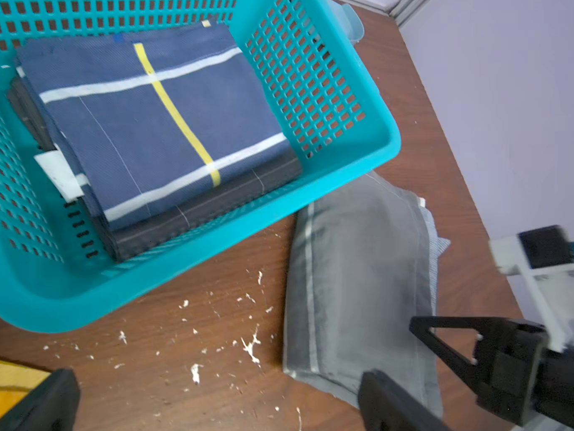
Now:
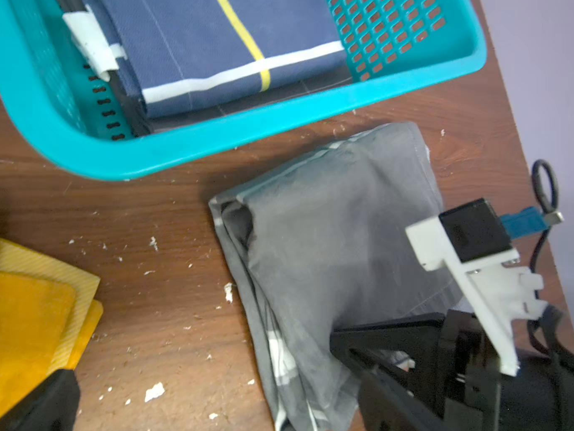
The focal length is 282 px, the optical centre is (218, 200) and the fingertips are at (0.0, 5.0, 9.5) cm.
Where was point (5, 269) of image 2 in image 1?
out of view
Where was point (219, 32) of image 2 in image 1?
[173, 144]
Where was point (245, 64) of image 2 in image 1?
[196, 169]
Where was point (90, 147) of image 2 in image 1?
[55, 307]
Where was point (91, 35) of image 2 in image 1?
[59, 170]
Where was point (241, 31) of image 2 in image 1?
[192, 140]
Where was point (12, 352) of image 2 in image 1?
out of view
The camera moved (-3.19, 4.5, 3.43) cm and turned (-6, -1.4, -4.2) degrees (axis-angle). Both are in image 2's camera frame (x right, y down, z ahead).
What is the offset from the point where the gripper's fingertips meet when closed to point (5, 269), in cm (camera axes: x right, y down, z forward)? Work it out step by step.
In image 1: out of view, so can't triangulate
Depth by eye: about 16.3 cm
Right of the camera: about -12.4 cm
Down from the camera: about 3.7 cm
From the fingertips = (right, down, depth) - fingertips = (-12.4, 3.7, 16.3) - (0.0, 5.0, 9.5) = (-12.4, -1.3, 6.8) cm
Between the fingers? no
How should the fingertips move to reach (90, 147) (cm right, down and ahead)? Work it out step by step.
In image 1: (55, 307)
Lens distortion: small, but non-square pixels can throw off triangulation
Depth by eye: about 10.0 cm
Right of the camera: about -4.5 cm
Down from the camera: about -1.7 cm
From the fingertips = (right, down, depth) - fingertips = (-4.5, -1.7, 10.0) - (0.0, 5.0, 9.5) = (-4.5, -6.7, 0.5) cm
Between the fingers? no
